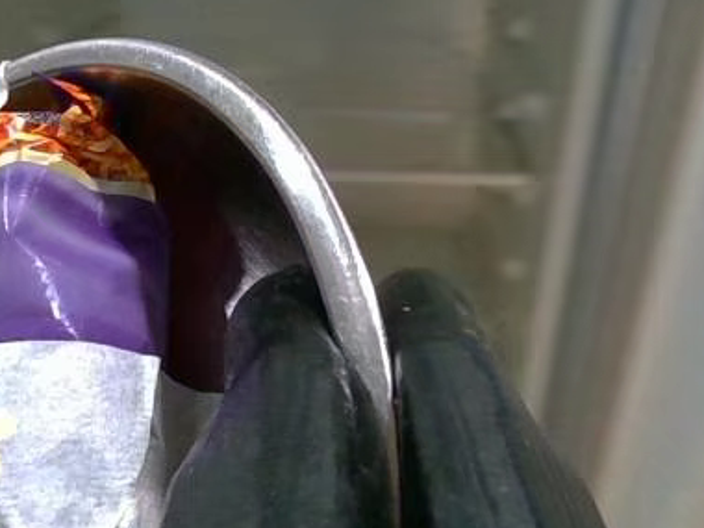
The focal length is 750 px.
How far from the camera would you say the spot at [136, 150] is?
A) 41 millimeters B) 72 millimeters C) 218 millimeters D) 125 millimeters
D
Measure the spot at [136, 150] to the spot at [599, 10], straight line.
A) 791 millimeters B) 367 millimeters
B
Need depth of the spot at [360, 284] from the camera.
A) 57 millimeters B) 82 millimeters
B
Which of the two, the spot at [599, 10] or the spot at [245, 384], is further from the camera?
A) the spot at [599, 10] B) the spot at [245, 384]
A
